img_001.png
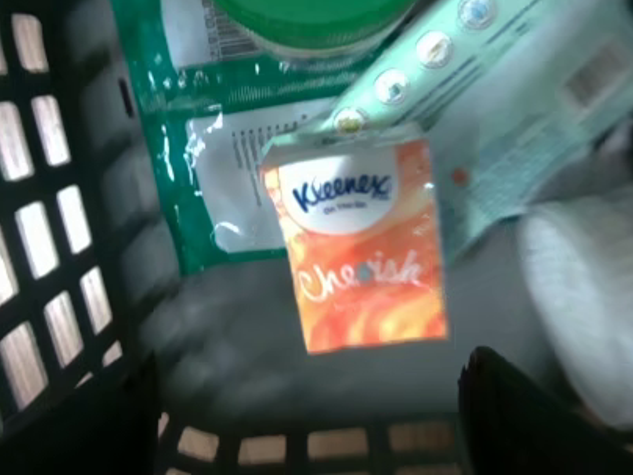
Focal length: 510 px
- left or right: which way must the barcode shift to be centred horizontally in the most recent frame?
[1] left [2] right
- 1
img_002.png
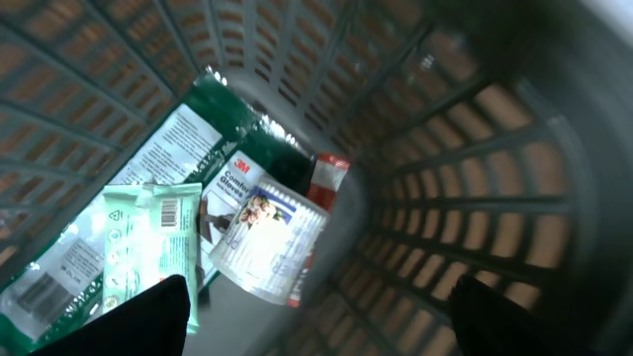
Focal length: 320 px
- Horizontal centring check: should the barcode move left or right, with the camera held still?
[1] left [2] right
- 2
